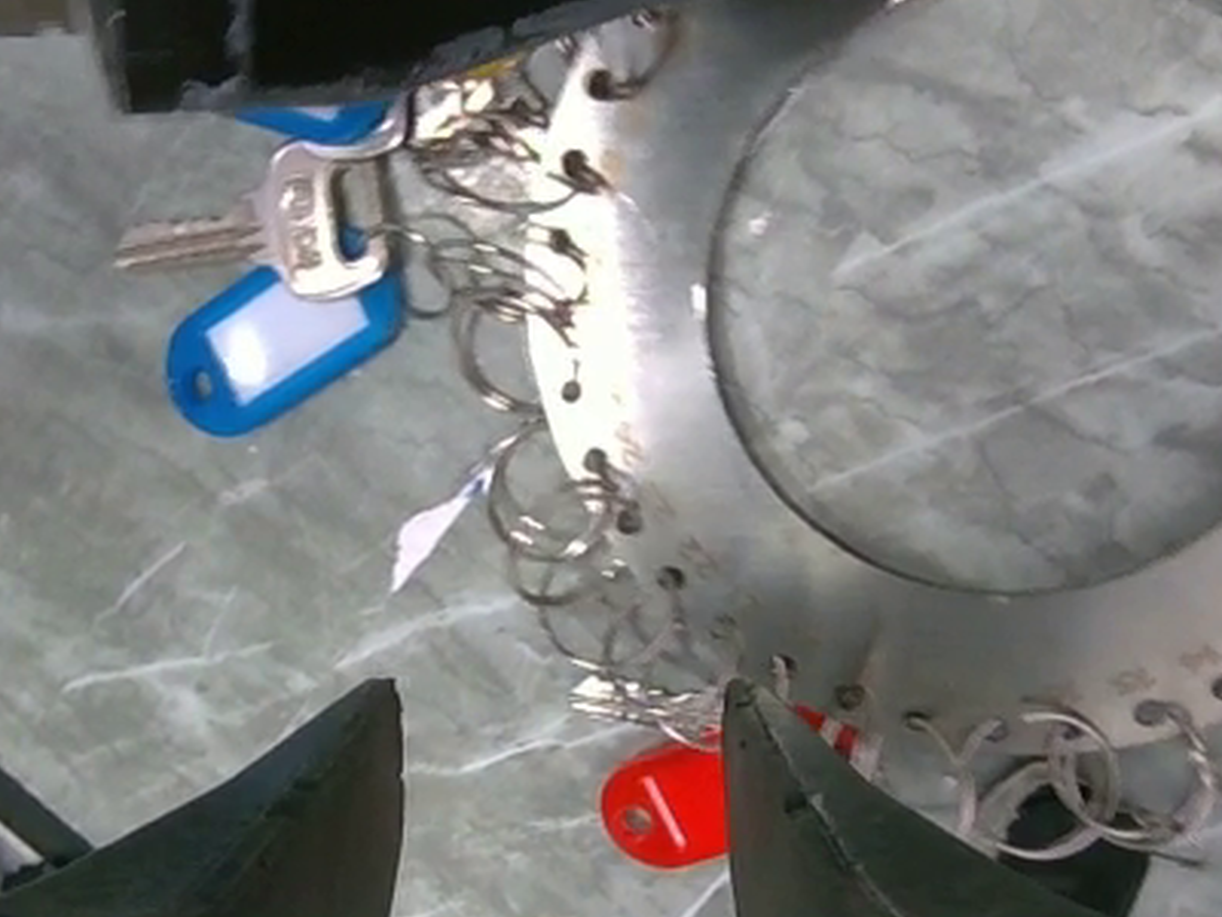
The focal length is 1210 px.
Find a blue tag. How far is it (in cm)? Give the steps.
Position in the image: (255, 349)
Edge pixels: (244, 277), (317, 389)
Size in pixels = √((317 − 244)² + (389 − 277)²) = 134 px
Actual size ≈ 2.3 cm
Distance = focal length × actual size / size in pixels = 1210 × 2.3 / 134 = 20.8 cm
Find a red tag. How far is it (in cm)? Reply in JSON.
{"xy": [661, 802], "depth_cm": 21.2}
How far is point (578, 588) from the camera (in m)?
0.204
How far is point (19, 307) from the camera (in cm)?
21.7
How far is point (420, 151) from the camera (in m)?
0.184
